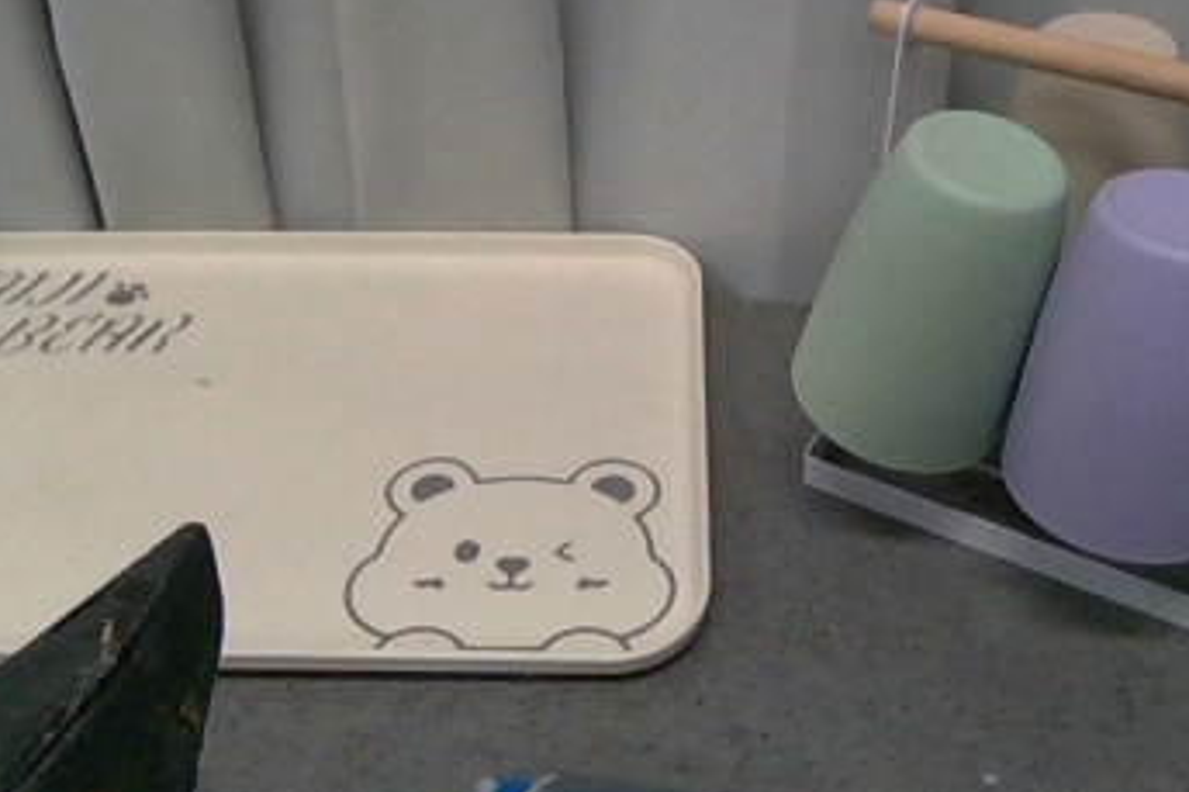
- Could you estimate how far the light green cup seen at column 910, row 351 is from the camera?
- around 44.7 cm
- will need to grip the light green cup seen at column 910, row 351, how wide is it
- around 6.8 cm
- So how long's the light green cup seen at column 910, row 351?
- around 12.2 cm
